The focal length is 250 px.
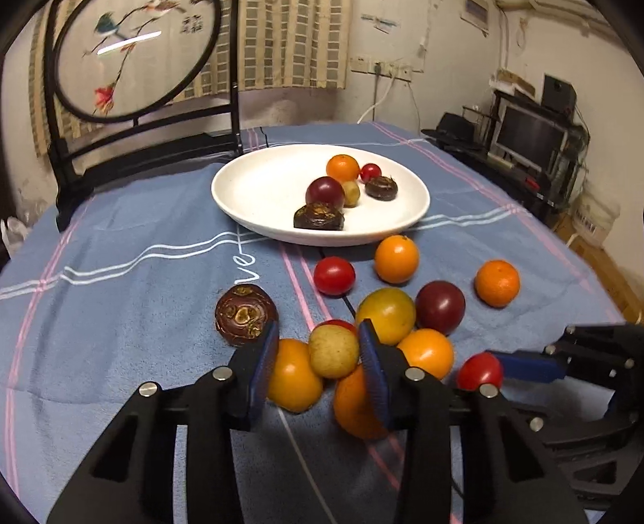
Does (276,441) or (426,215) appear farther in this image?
(426,215)

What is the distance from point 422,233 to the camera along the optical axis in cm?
26.2

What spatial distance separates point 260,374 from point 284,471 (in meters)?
0.07

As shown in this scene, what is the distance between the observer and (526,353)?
0.10 metres

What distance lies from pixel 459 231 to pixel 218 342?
278 millimetres

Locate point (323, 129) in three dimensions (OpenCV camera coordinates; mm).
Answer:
(5, -331, 571)

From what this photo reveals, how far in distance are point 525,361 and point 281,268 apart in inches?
7.51

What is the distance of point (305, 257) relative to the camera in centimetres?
22.1

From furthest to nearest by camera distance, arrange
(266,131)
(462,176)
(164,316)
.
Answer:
1. (266,131)
2. (462,176)
3. (164,316)

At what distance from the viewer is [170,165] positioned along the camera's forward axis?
0.39 m

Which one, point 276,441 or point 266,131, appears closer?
point 276,441

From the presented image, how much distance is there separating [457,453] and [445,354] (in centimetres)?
6.4

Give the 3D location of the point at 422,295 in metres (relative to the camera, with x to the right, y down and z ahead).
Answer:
(0.069, 0.023, 0.163)

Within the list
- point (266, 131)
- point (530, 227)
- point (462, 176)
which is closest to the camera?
point (530, 227)

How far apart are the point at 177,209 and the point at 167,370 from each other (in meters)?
0.21

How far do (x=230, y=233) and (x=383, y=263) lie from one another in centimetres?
14.8

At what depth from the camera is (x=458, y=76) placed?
0.99m

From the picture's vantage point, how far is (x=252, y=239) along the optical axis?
23.6 centimetres

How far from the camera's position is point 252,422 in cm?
6.4

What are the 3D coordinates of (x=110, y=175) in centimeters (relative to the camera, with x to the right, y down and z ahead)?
(-35.8, -14.8, 29.6)

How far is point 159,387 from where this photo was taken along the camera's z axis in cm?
6.5

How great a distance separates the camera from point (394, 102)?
1.04 metres

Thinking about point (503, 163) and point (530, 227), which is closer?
point (530, 227)
